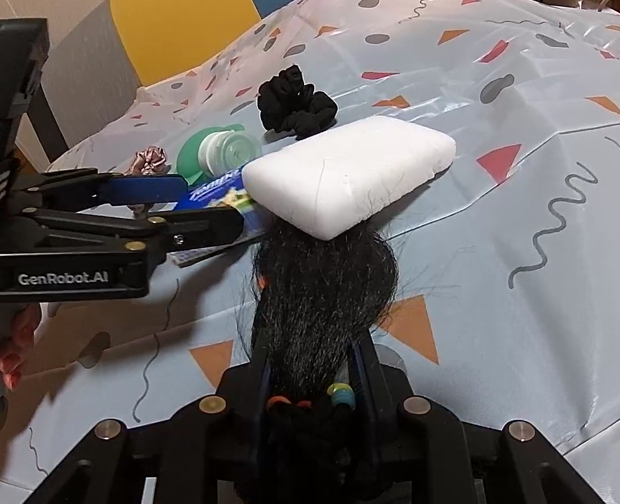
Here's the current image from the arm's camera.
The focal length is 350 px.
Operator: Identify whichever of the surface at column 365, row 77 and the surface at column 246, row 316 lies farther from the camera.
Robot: surface at column 365, row 77
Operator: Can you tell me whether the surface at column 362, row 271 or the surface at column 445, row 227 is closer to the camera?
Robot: surface at column 362, row 271
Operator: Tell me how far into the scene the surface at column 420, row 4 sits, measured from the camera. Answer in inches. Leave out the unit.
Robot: 13.4
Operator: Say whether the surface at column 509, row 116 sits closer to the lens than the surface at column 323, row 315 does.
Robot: No
